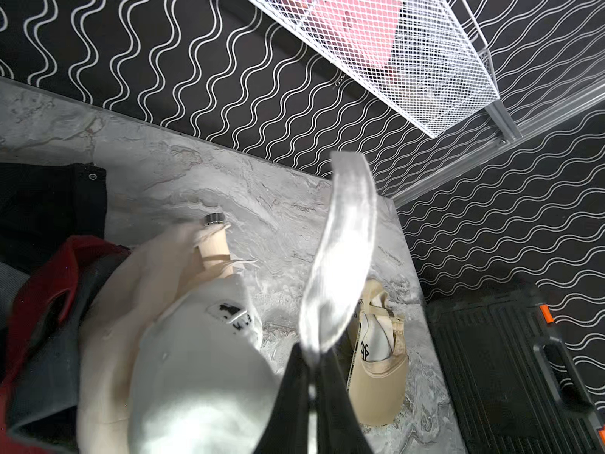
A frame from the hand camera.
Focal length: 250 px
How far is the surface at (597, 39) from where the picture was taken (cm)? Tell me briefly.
The estimated depth of the surface at (597, 39) from the camera is 45.1 cm.
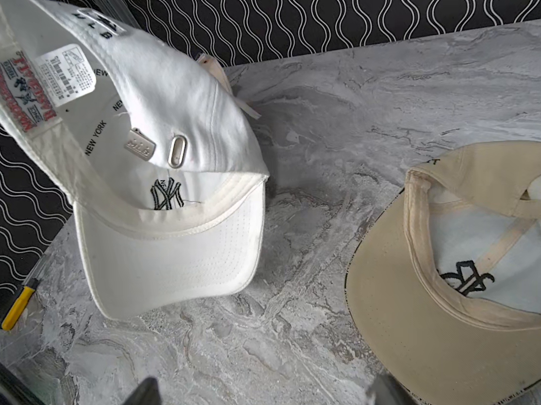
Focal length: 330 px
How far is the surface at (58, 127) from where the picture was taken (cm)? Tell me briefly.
The estimated depth of the surface at (58, 127) from the camera is 23.7 cm.
